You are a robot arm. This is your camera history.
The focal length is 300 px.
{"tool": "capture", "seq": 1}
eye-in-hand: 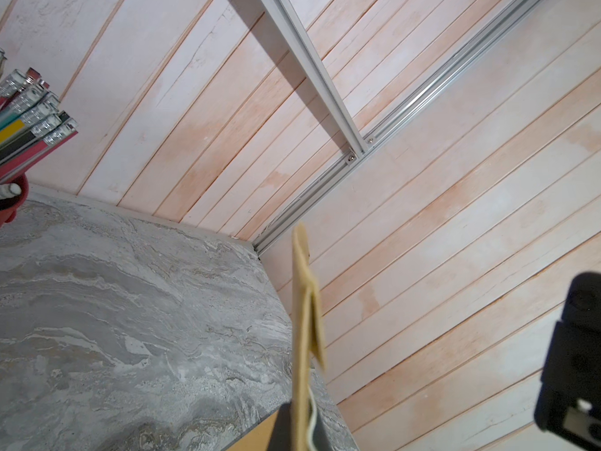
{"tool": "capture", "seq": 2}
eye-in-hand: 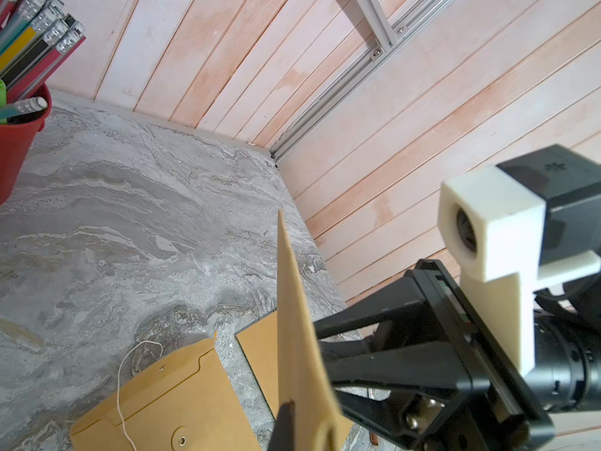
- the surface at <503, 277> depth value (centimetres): 12.3
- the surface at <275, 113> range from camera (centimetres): 75.4
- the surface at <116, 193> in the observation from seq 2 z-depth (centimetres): 39.9
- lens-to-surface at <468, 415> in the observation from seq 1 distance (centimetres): 61.7
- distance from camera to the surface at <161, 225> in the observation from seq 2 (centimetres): 42.7
